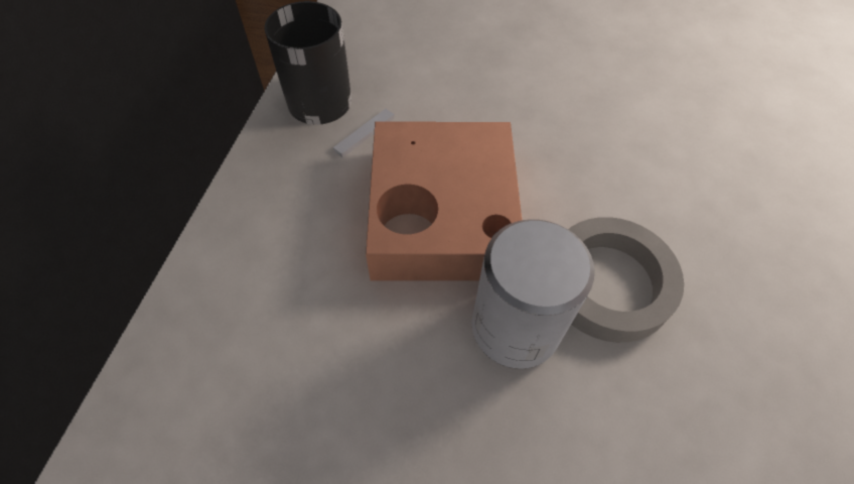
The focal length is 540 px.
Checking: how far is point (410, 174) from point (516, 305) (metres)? 0.183
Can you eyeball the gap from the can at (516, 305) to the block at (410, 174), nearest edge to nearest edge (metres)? 0.007
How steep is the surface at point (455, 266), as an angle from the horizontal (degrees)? 90
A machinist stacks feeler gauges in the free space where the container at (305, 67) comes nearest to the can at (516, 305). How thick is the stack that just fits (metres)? 0.256
